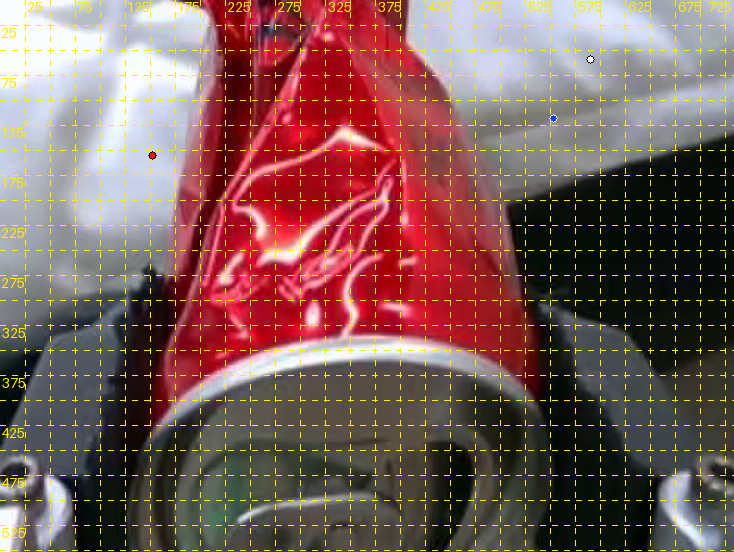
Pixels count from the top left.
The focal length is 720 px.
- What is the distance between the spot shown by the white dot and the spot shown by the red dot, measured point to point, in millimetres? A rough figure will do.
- That's roughly 316 mm.
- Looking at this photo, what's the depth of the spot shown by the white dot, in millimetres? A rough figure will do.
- I'd estimate 549 mm.
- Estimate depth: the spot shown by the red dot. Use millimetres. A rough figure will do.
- I'd say 444 mm.
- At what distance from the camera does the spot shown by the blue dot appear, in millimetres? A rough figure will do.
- The camera is 547 mm from the spot shown by the blue dot.
